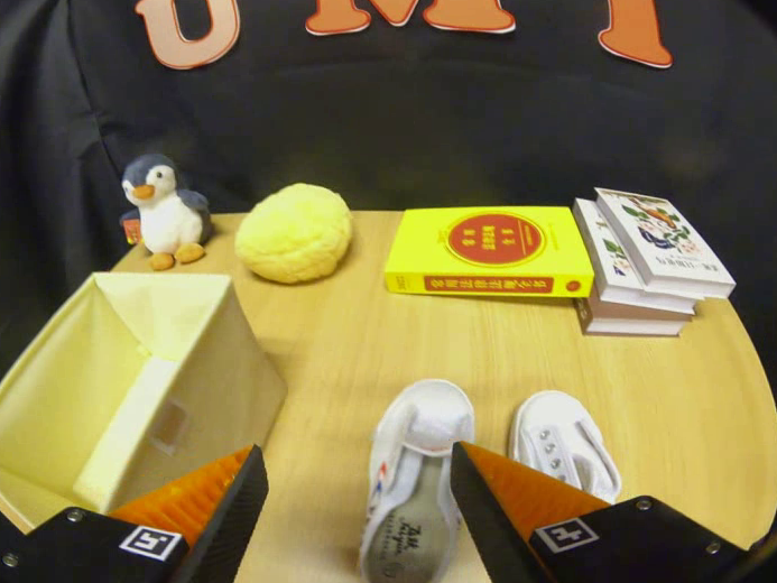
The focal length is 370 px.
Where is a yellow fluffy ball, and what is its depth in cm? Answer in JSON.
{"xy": [295, 233], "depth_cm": 45.3}
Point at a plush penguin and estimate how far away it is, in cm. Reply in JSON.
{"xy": [166, 210], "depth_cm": 55.3}
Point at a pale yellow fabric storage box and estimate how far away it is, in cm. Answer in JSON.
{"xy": [129, 395], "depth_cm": 38.4}
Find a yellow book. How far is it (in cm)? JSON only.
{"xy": [487, 252], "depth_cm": 43.9}
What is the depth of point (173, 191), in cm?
55.3
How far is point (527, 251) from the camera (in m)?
0.421
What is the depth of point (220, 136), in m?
0.727
